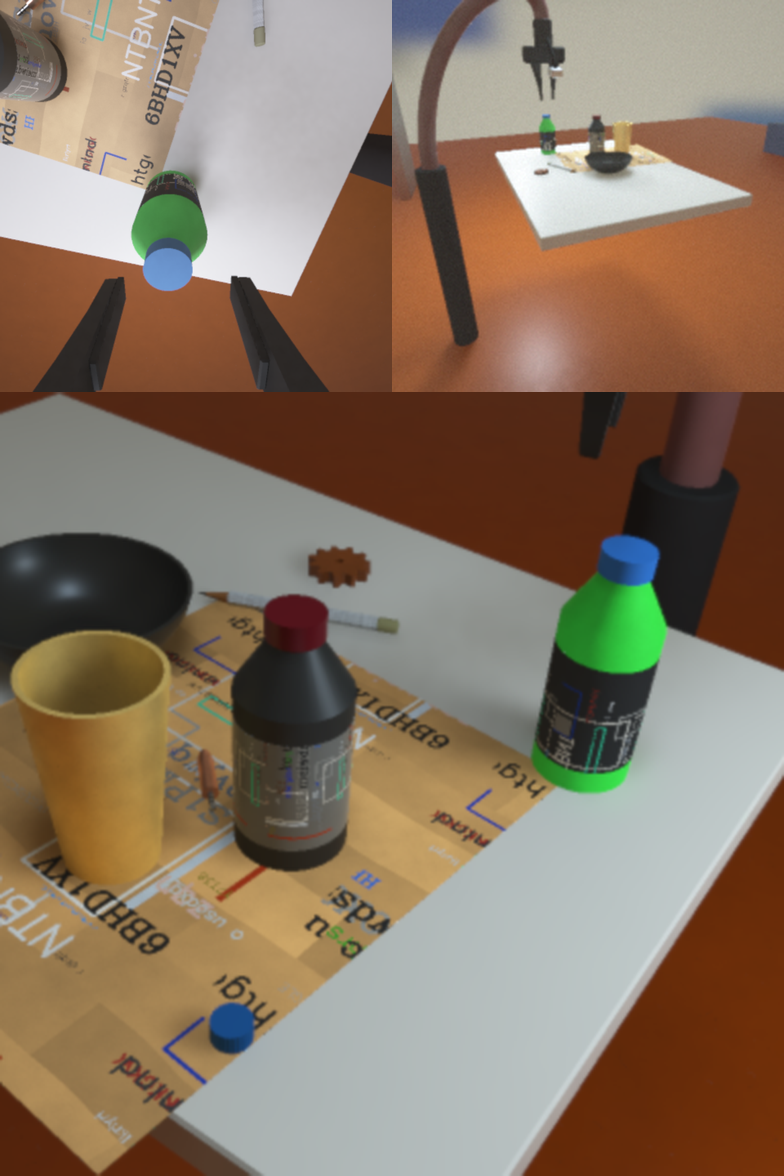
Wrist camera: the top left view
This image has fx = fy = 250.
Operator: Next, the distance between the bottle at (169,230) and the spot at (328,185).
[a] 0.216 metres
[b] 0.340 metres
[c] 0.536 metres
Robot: [a] 0.216 metres
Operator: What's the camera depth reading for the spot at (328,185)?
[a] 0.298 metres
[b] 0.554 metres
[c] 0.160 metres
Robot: [a] 0.298 metres
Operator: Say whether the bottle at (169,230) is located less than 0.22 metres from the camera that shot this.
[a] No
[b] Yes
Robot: [b] Yes
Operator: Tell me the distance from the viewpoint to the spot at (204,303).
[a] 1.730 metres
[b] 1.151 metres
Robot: [b] 1.151 metres
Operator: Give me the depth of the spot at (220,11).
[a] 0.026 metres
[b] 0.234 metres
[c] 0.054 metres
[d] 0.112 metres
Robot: [b] 0.234 metres
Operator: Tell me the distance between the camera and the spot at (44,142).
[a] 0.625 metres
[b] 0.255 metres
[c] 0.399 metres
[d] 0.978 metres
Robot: [b] 0.255 metres
